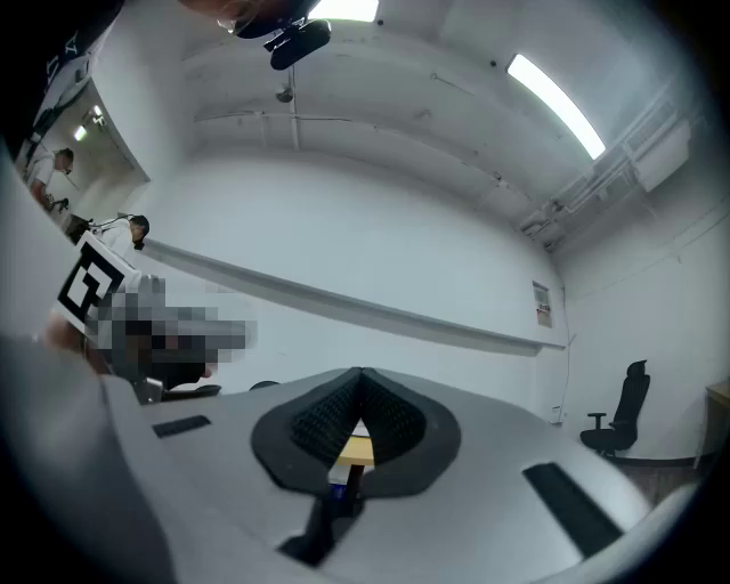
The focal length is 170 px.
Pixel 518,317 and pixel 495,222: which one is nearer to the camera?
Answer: Pixel 518,317
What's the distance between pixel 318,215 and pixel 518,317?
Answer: About 2.18 m
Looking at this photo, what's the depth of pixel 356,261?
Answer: About 1.29 m
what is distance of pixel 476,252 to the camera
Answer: About 1.58 m
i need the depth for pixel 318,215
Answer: About 1.38 m
